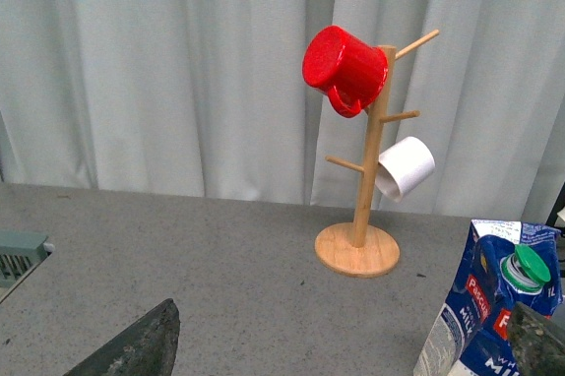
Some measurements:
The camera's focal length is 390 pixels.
<question>The carton near (486, 340), left or right of the fingertips, and how much (mm)? No need to be exact. Digits only. Positive means right.</question>
<answer>+121</answer>
<question>Tell me whether the jaws would still fall short of the red mug near (344, 66) once pushed 200 mm along their axis. (Y/N)</question>
<answer>Y.</answer>
<question>Compute the distance along the gripper's forward axis from the finger tips to the carton near (486, 340). Use mm. No need to be exact. Digits only.</question>
<answer>129</answer>
